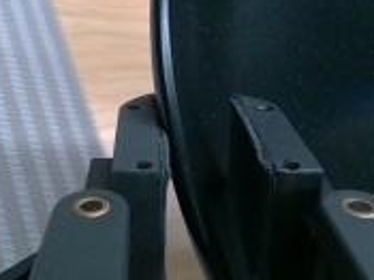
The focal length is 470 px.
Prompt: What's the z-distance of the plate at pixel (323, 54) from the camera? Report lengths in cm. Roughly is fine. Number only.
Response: 20

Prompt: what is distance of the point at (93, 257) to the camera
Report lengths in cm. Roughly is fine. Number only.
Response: 6

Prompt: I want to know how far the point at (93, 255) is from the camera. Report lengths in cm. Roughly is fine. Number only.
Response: 6

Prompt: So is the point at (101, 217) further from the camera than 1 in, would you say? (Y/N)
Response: Y

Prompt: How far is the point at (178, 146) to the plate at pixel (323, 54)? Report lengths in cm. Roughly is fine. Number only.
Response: 12

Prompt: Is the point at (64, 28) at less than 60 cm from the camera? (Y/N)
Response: Y

